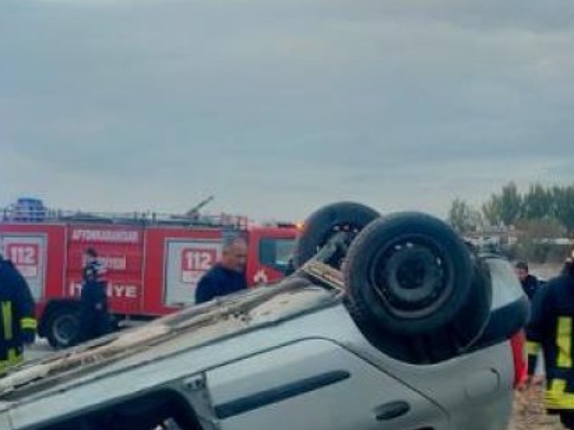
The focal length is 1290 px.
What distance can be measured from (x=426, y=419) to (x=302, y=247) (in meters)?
1.69

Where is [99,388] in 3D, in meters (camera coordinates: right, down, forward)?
(-0.83, 0.77, 5.64)

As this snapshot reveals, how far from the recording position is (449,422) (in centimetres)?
600

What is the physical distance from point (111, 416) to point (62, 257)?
1580cm

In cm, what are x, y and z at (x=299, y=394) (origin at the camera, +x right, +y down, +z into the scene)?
(5, 79, 571)

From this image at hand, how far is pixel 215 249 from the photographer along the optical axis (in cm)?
2089

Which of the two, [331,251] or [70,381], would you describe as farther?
[331,251]

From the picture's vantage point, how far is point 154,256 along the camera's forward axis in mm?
21239

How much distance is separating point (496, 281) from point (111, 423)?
6.35ft

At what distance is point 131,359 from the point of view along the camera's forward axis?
228 inches

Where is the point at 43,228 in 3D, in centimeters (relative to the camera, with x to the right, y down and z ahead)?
(-407, 21, 2138)

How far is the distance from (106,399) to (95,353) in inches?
29.1

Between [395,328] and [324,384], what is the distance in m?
0.40

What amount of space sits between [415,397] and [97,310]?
26.7 ft

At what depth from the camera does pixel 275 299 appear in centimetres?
641

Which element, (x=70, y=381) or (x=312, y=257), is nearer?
(x=70, y=381)

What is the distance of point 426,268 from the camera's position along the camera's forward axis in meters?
5.86

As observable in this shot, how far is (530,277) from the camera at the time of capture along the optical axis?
1585 centimetres

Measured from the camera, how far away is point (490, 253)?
6508 millimetres

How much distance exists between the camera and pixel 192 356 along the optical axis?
18.7 feet
